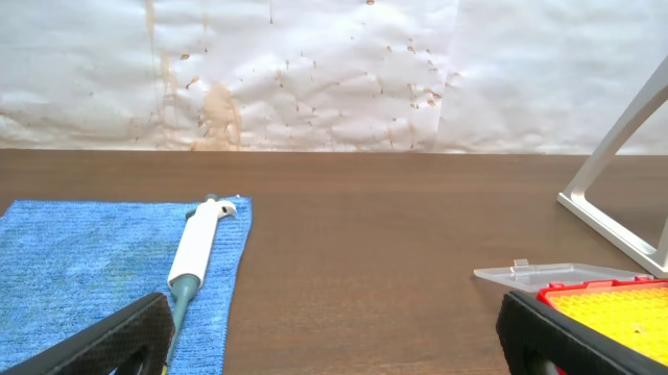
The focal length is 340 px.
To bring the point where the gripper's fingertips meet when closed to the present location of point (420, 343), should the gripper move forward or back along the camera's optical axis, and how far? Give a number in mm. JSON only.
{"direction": "forward", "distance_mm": 188}

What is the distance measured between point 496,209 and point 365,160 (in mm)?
224

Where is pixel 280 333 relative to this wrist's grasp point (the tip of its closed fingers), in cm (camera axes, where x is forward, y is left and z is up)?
(18.8, 4.0, -8.7)

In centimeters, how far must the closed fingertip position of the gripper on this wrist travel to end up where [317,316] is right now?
22.0

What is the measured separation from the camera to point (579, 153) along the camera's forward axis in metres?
0.676

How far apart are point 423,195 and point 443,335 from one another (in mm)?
245

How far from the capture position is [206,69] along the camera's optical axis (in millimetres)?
547

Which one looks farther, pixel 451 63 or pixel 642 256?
pixel 451 63

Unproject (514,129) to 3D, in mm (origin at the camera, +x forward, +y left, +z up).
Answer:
(643, -357, 113)

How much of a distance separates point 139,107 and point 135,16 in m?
0.140

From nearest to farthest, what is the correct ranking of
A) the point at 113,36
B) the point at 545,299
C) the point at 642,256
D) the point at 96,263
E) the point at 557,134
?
the point at 545,299, the point at 96,263, the point at 642,256, the point at 113,36, the point at 557,134

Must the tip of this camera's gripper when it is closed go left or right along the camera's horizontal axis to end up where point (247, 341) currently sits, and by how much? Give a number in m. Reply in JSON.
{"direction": "left", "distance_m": 0.065}

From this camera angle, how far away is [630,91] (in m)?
0.629

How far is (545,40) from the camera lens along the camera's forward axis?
22.66 inches

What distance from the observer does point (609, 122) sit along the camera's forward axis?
0.654 meters

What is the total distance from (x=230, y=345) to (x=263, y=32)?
0.456 m

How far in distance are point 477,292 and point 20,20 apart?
0.713 metres

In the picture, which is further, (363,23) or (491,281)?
(363,23)

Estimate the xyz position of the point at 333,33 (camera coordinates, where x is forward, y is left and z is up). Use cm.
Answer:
(54.1, -1.0, 24.9)

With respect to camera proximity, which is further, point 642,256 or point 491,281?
point 642,256

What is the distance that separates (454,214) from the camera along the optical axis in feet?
1.517

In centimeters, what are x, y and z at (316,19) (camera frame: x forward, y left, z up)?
(52.9, 1.7, 26.7)

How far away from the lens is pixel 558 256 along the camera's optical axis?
0.391m

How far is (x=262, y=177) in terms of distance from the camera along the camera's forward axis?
0.527 m

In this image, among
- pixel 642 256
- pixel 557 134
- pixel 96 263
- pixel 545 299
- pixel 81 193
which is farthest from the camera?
pixel 557 134

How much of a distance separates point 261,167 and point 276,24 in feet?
0.742

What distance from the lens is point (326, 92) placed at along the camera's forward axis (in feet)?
1.904
